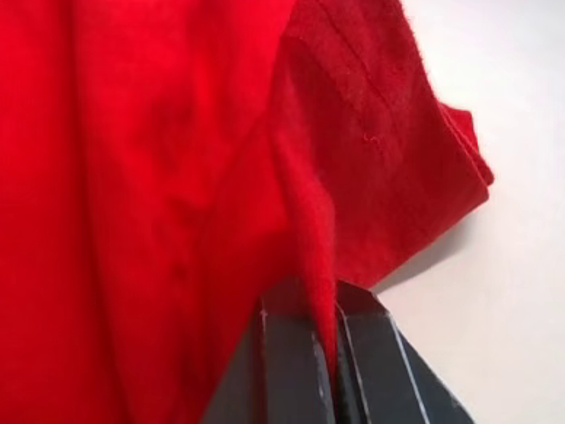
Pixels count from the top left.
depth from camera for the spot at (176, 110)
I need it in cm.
Somewhere near 13.5 centimeters.
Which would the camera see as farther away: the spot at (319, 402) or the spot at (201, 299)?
the spot at (201, 299)
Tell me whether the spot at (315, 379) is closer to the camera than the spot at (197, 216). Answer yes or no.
yes
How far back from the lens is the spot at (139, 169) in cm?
It's 12.0 centimeters away.
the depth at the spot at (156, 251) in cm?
10.7 centimeters.
